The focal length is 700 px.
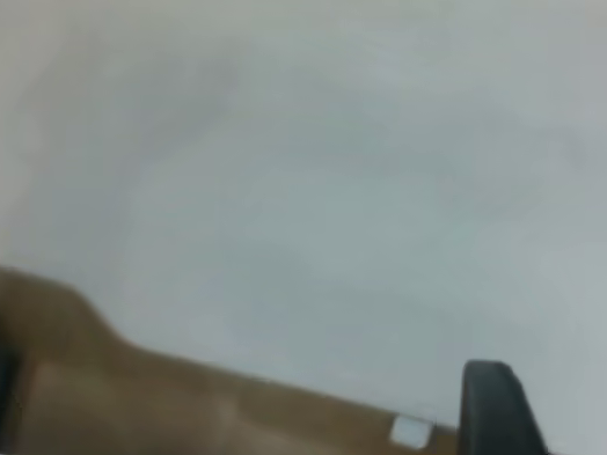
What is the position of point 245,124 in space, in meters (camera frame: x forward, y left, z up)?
(0.443, 0.037, 0.065)

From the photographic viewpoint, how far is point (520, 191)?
1.407ft

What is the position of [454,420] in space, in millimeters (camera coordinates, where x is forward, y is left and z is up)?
(392, -84, -108)

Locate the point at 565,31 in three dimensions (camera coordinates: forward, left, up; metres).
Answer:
(0.457, -0.170, 0.127)

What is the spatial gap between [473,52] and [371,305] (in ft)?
0.58

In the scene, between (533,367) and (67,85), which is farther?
(67,85)

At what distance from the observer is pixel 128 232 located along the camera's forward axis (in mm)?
424

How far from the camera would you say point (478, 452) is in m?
0.10

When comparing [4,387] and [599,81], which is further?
[599,81]

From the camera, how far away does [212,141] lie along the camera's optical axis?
0.44m

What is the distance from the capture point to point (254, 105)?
446mm

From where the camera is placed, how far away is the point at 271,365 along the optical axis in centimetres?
40.1

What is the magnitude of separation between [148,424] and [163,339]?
0.05 m

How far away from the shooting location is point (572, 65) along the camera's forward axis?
451 millimetres

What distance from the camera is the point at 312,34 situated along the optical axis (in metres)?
0.46

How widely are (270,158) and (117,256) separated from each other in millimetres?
109

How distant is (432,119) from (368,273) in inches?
4.24

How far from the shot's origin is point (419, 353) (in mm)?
402

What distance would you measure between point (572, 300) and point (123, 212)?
27.1cm

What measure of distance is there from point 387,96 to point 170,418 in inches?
9.21
